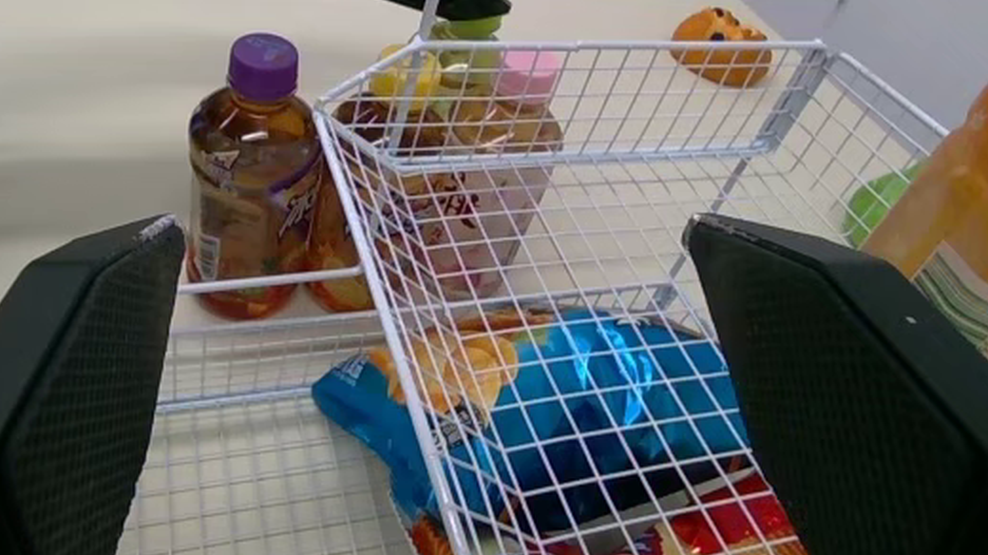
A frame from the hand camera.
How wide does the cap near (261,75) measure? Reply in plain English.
The real width of the cap near (261,75) is roughly 1.1 inches.
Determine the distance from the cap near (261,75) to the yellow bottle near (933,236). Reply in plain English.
A straight line from the cap near (261,75) to the yellow bottle near (933,236) would be 8.9 inches long.
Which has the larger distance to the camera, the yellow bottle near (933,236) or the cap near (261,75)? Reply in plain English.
Of the yellow bottle near (933,236) and the cap near (261,75), the camera is farther from the cap.
